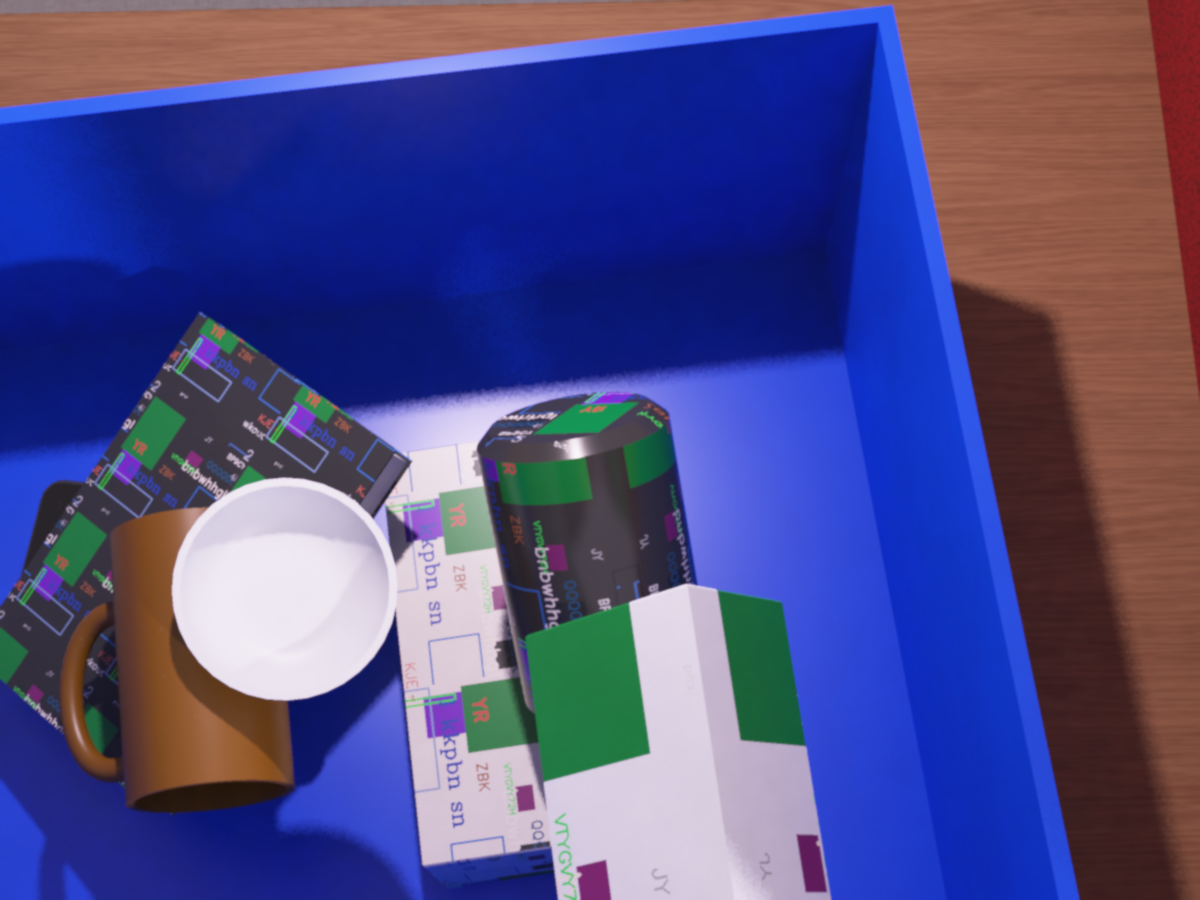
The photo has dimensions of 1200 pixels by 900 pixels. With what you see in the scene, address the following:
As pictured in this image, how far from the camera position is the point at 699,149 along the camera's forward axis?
96.2 cm

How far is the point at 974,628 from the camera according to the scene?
2.754 ft

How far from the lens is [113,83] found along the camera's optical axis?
3.667 ft

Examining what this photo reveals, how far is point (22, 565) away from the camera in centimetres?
102.4

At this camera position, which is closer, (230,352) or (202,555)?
(202,555)

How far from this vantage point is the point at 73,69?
3.676 feet

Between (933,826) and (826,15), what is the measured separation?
0.37m

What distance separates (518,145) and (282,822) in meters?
0.33

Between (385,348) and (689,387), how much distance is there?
0.498 ft

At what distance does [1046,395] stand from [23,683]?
0.51 meters

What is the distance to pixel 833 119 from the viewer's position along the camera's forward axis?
952mm

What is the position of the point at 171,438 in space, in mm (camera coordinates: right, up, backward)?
(-190, 5, -953)

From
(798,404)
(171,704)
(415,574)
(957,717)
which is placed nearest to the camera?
(171,704)

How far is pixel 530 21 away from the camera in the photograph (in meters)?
1.13

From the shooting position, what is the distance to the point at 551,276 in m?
1.07

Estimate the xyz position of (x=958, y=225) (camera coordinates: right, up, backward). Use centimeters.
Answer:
(18.2, 11.4, -109.1)

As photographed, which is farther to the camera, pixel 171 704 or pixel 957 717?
pixel 957 717
